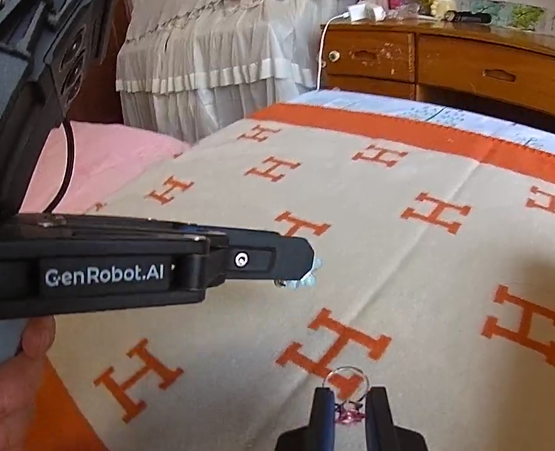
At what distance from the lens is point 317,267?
0.245 metres

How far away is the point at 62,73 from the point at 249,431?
16.8cm

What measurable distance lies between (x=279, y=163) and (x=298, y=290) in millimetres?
191

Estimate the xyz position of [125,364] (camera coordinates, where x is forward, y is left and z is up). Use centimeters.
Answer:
(20.9, 9.5, -7.8)

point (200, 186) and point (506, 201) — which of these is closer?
point (506, 201)

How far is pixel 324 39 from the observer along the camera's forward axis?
1.147 meters

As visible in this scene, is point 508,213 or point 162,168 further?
point 162,168

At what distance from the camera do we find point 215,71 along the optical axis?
1481mm

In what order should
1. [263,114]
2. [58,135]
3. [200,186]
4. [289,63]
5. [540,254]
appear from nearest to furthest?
1. [540,254]
2. [200,186]
3. [263,114]
4. [289,63]
5. [58,135]

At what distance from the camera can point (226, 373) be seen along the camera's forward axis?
190 mm

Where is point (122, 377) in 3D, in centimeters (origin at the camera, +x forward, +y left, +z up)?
(20.1, 9.5, -8.3)

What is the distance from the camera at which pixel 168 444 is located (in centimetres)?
16.0

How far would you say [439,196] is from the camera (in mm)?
293

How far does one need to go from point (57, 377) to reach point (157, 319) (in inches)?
3.27

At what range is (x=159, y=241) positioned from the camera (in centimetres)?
9.9

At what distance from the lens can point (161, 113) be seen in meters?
1.847

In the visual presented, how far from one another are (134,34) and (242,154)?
208.6 centimetres
